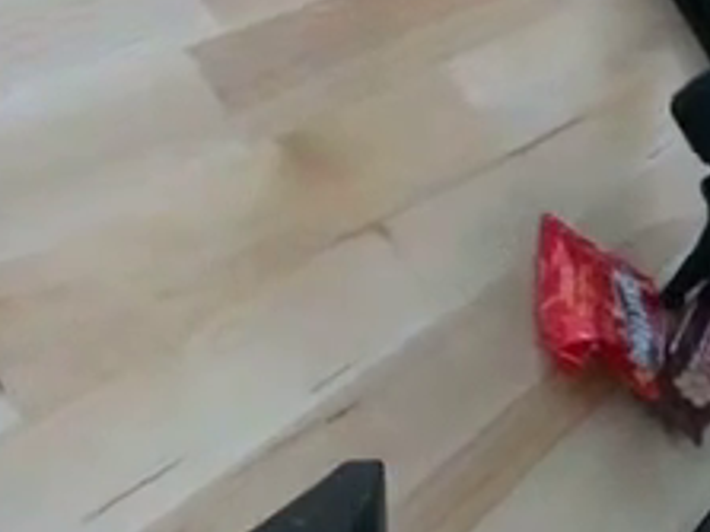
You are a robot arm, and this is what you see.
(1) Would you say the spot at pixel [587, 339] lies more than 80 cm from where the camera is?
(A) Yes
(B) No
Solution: (B) No
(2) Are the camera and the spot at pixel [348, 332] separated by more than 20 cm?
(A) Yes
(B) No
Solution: (A) Yes
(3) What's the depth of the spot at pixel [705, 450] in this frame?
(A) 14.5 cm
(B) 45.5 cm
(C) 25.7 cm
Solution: (B) 45.5 cm
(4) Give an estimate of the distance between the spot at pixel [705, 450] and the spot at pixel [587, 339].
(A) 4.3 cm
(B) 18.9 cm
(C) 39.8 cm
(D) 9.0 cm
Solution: (D) 9.0 cm
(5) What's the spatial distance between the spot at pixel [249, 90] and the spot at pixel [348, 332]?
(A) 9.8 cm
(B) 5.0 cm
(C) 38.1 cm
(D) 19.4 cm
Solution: (A) 9.8 cm
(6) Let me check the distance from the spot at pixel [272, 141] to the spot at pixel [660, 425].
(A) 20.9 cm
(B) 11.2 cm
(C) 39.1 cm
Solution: (A) 20.9 cm
